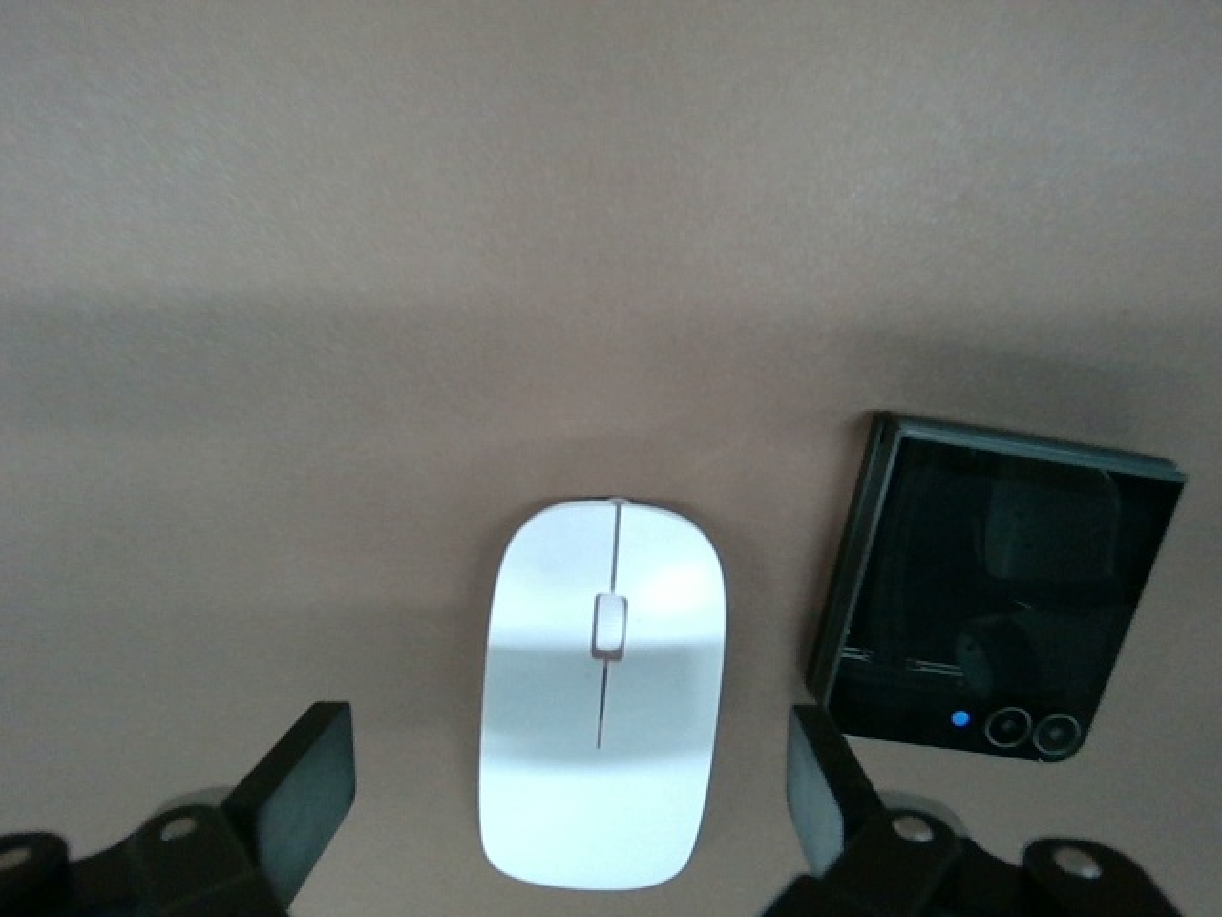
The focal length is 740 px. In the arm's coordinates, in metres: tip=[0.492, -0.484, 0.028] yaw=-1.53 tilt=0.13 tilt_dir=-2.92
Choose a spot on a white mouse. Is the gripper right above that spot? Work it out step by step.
White mouse: pixel (606, 717)
Going straight down, the gripper lands at: (572, 710)
Error right in the picture ≈ 0.008 m
Error up in the picture ≈ -0.001 m
Picture right, in the arm's axes = (cos(yaw), sin(yaw)) = (cos(-1.53), sin(-1.53)) = (0.041, -0.999)
Picture up, in the arm's axes = (-sin(yaw), cos(yaw)) = (0.999, 0.041)
Move = error right × picture right + error up × picture up = 0.008 × (0.041, -0.999) + (-0.001) × (0.999, 0.041) = (-0.001, -0.008) m
Target = tip + move = (0.492, -0.484) + (-0.001, -0.008) = (0.491, -0.492) m
Distance to move = √((-0.001)² + (-0.008)²) = 0.008 m
Lined up (within 0.02 m)? 0.008 < 0.02, so yes
